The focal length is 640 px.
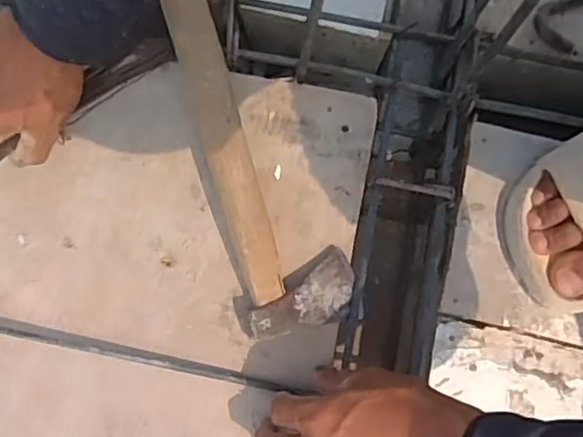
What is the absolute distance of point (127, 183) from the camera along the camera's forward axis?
0.548m

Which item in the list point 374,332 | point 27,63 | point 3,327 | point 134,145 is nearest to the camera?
point 27,63

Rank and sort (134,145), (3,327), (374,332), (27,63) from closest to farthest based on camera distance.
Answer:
(27,63) → (3,327) → (134,145) → (374,332)

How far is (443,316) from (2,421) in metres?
0.374

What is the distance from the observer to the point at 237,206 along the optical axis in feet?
1.642

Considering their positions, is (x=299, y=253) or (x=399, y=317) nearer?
(x=299, y=253)

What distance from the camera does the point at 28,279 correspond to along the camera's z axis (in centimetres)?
52.0

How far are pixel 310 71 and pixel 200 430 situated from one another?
318 mm

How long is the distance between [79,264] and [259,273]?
0.159 m

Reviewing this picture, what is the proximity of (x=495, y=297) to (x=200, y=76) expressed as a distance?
0.305 m

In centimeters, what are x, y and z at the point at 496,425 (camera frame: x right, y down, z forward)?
(11.2, 11.5, 36.7)

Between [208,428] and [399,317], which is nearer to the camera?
[208,428]

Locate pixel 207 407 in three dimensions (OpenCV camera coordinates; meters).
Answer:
(-0.068, 0.154, 0.508)

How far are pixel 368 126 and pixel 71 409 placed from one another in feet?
1.138

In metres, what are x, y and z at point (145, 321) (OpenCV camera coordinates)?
(-0.122, 0.086, 0.519)

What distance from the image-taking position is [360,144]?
0.563 meters

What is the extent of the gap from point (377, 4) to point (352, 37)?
3.7 centimetres

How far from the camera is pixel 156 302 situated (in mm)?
524

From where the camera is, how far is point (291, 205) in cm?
54.8

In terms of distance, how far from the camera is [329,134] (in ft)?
1.856

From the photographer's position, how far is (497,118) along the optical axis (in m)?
0.587

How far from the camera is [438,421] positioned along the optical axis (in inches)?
15.23

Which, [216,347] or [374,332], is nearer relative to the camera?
[216,347]
